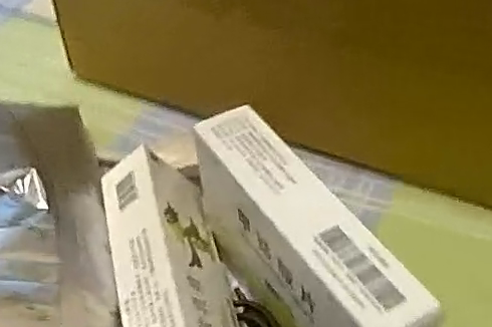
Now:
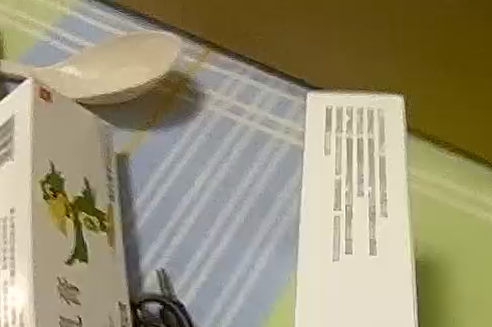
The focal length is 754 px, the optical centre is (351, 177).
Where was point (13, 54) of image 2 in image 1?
[101, 145]
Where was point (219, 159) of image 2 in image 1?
hidden
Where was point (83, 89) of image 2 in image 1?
[171, 164]
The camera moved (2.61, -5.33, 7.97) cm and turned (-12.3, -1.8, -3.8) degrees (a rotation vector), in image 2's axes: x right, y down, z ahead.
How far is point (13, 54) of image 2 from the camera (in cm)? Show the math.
In image 1: (101, 145)
Lens distortion: too large to triangulate
Depth by eye ≈ 28.4 cm
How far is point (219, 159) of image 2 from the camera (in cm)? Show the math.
In image 1: hidden, so can't triangulate
Depth by eye ≈ 26.0 cm
